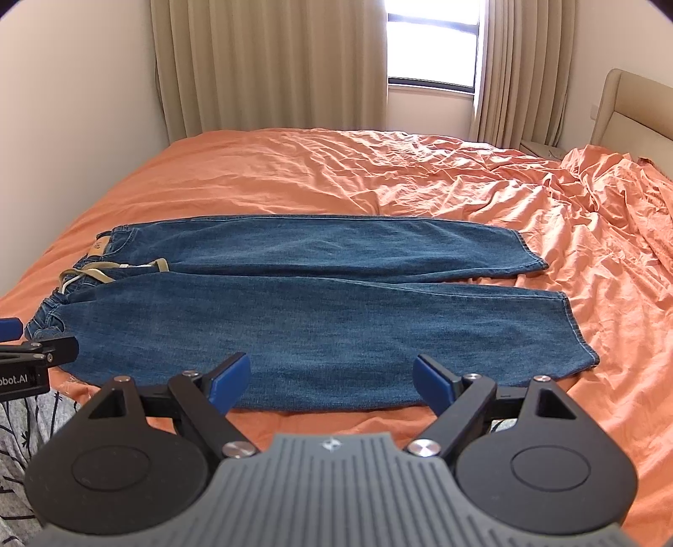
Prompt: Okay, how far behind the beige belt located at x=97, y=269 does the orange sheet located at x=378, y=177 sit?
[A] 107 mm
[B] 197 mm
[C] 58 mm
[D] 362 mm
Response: D

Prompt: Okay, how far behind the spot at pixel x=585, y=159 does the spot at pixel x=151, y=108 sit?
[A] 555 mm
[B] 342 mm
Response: A

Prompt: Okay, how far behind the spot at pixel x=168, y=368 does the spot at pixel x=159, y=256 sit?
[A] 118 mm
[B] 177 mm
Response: B

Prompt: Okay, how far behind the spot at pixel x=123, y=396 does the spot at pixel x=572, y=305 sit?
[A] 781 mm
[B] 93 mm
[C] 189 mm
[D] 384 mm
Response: D

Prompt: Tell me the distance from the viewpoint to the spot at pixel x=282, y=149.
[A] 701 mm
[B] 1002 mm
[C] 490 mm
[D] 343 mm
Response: B

